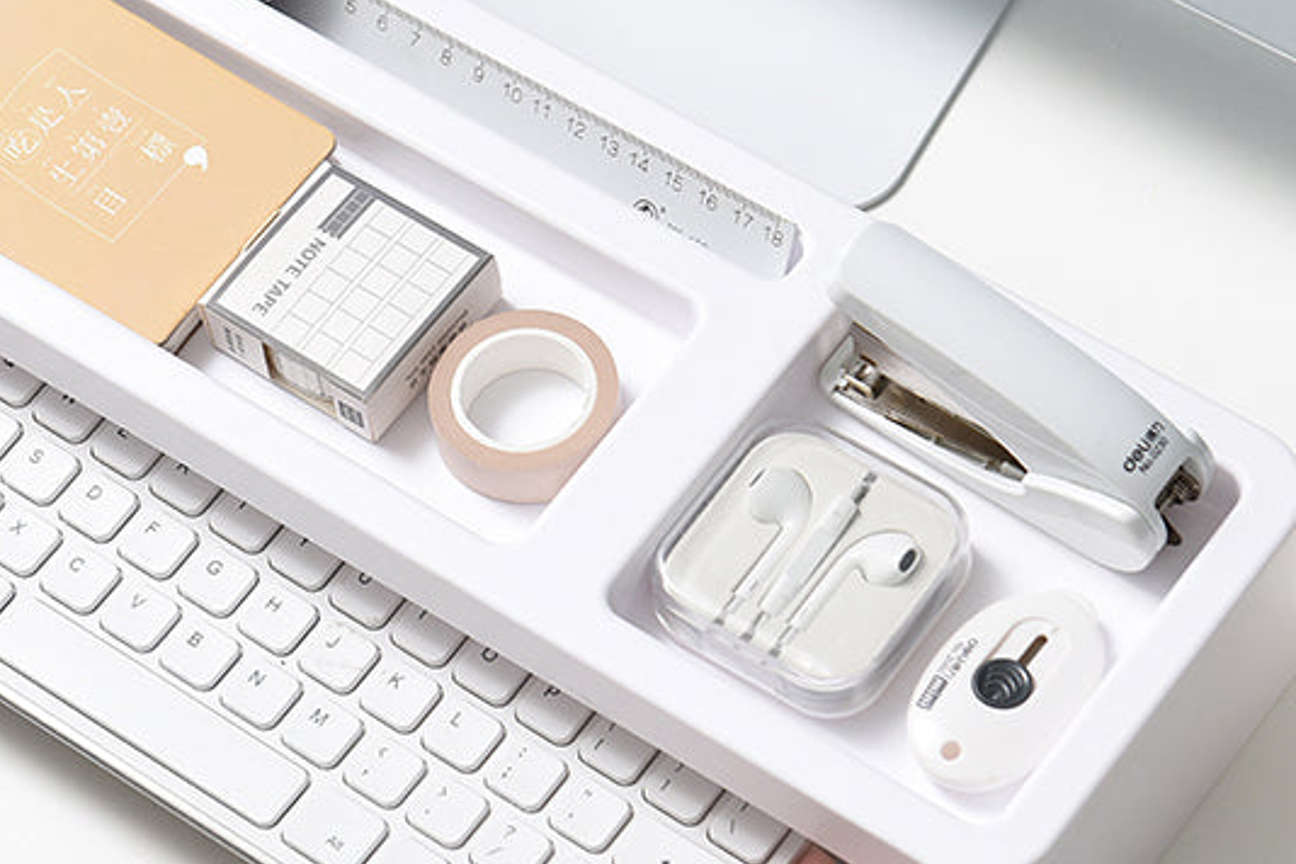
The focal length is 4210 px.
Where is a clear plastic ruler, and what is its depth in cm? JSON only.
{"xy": [547, 122], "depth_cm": 111.1}
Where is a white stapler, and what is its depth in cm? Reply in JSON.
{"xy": [1010, 401], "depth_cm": 102.9}
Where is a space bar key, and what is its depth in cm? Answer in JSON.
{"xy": [146, 712], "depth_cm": 106.5}
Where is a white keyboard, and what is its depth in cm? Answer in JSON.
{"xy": [260, 683], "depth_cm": 106.9}
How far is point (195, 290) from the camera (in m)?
1.082
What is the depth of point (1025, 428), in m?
1.038
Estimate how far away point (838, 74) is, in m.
1.171
